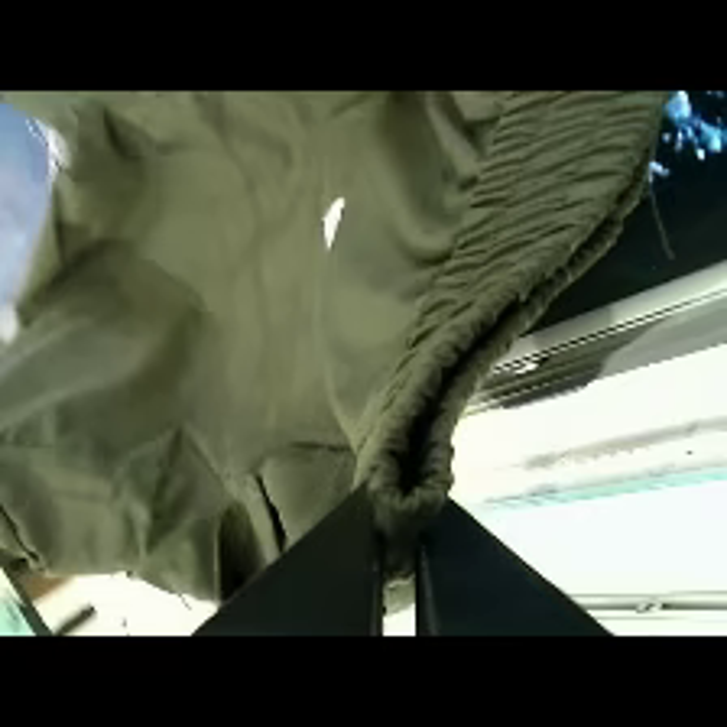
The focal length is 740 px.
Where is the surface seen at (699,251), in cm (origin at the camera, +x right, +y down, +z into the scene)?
(13.4, -5.3, 26.1)

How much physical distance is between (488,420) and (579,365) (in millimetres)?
57

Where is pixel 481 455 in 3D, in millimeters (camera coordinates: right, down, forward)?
(81, 26, 367)

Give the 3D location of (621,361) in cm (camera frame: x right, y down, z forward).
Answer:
(12.2, -1.6, 29.8)

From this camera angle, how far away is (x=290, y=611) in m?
0.101

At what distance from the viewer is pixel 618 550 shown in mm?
342

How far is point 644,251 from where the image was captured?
27.2cm

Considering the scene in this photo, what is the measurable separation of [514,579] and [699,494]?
0.229 m

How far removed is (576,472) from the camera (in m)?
0.337

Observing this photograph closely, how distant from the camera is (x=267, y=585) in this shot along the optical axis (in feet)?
0.358

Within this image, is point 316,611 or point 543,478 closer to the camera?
point 316,611

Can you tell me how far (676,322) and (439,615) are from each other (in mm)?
213

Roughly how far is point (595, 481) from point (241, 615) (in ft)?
0.881

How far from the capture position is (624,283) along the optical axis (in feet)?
0.928

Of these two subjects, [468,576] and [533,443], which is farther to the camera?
[533,443]

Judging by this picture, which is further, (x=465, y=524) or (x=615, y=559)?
(x=615, y=559)

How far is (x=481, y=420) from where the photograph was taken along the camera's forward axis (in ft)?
1.173

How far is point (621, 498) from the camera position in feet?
1.075

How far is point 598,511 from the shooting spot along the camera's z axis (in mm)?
338

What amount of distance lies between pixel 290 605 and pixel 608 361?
0.237 m

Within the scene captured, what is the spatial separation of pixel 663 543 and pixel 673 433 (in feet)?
0.186
